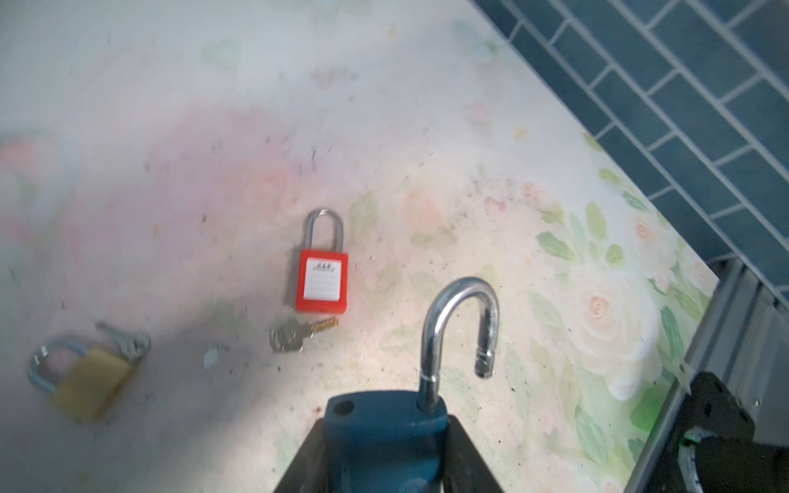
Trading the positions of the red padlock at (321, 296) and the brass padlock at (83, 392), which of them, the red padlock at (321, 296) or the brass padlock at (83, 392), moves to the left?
the red padlock

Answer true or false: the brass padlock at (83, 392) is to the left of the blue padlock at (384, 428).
true

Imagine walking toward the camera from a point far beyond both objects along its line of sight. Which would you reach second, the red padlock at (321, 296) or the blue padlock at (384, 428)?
the blue padlock

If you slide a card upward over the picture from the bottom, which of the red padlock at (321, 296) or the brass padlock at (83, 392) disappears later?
the red padlock

